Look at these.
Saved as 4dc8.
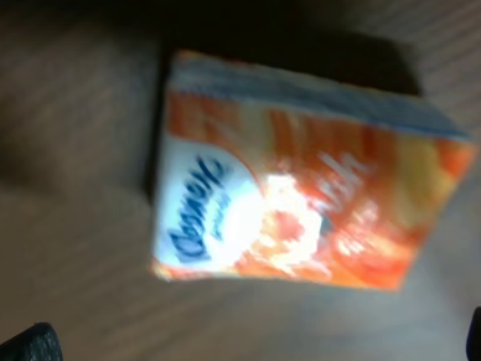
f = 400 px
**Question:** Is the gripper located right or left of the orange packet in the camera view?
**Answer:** left

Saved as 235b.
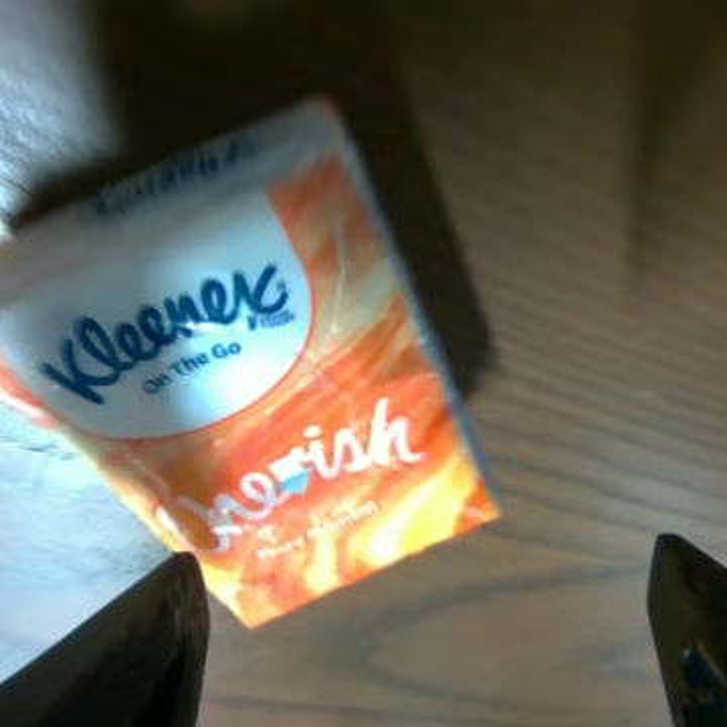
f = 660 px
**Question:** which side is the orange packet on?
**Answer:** left

